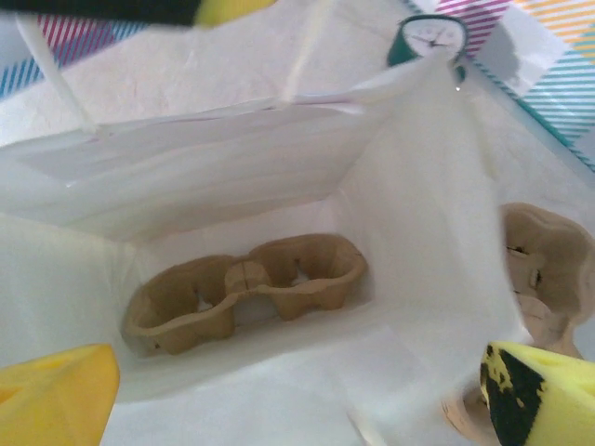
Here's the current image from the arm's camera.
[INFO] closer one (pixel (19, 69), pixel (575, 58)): Pixel (575, 58).
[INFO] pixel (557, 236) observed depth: 0.341 m.
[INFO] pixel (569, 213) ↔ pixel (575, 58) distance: 0.178 m.
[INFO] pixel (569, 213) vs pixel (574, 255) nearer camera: Pixel (574, 255).
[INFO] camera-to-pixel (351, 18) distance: 0.520 m.
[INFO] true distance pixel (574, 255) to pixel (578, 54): 0.242 m.
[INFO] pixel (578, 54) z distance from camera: 0.411 m.
